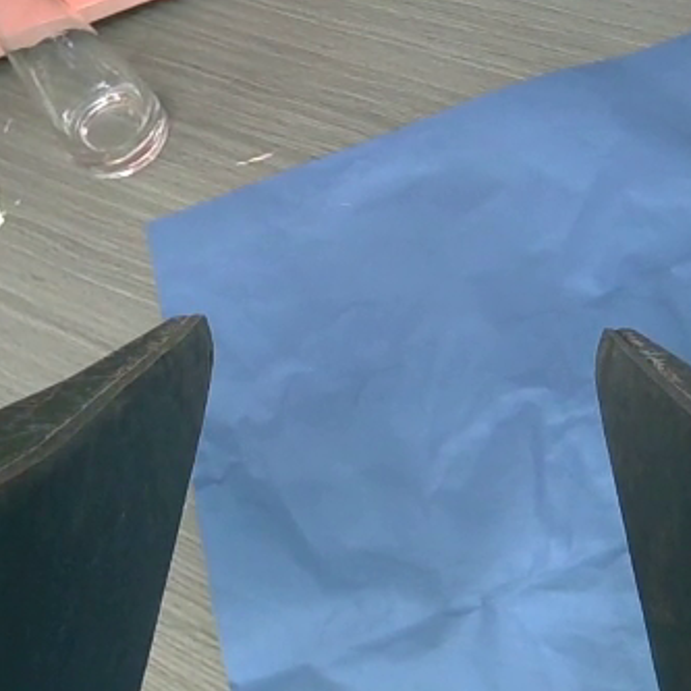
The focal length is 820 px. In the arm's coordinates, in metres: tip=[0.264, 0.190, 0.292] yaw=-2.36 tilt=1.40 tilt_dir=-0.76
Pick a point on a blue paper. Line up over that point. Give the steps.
Blue paper: at (407, 297)
Going straight down, the gripper lands at: (494, 574)
Offset right in the picture ≈ -0.042 m
Offset up in the picture ≈ 0.146 m
Picture right, in the arm's axes = (cos(yaw), sin(yaw)) = (cos(-2.36), sin(-2.36)) = (-0.710, -0.704)
Picture up, in the arm's axes = (-sin(yaw), cos(yaw)) = (0.704, -0.710)
Move = offset right × picture right + offset up × picture up = -0.042 × (-0.710, -0.704) + 0.146 × (0.704, -0.710) = (0.133, -0.074) m
Target = tip + move = (0.264, 0.190) + (0.133, -0.074) = (0.397, 0.116) m
Length of the move = √(0.133² + (-0.074)²) = 0.152 m
Lined up before moving (within 0.02 m)? 0.152 ≥ 0.02, so no
